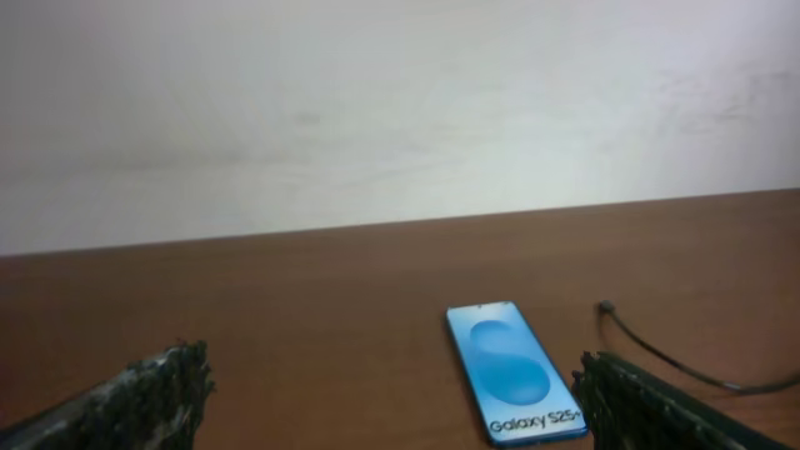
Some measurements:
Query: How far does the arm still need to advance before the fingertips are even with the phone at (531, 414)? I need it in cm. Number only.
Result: 13.9
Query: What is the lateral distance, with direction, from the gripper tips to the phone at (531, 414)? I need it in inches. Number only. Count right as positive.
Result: +3.9
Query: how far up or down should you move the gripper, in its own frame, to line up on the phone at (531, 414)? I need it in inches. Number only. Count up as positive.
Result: -7.4
